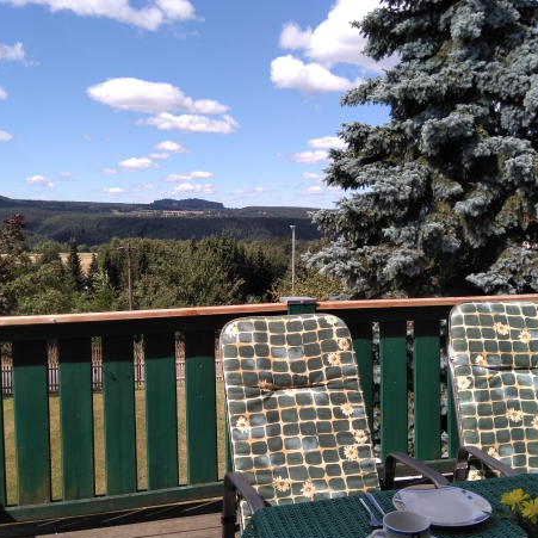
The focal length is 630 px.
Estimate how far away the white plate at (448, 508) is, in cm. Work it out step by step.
Endpoints: (394, 506), (491, 506)
Actual size ≈ 19.9 cm
Apparent size = 491 − 394 = 97 px
Depth = focal length × actual size ÷ apparent size = 630 × 19.9 ÷ 97 = 129.2 cm
